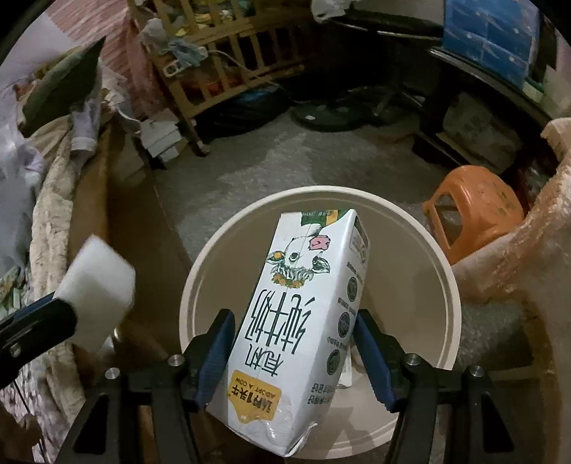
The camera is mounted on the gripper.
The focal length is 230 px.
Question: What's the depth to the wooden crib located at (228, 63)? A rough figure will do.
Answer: 74cm

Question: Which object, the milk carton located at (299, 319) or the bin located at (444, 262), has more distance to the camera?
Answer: The bin

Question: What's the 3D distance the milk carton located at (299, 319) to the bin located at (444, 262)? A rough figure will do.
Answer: 17cm

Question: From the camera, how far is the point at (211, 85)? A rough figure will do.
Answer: 78cm

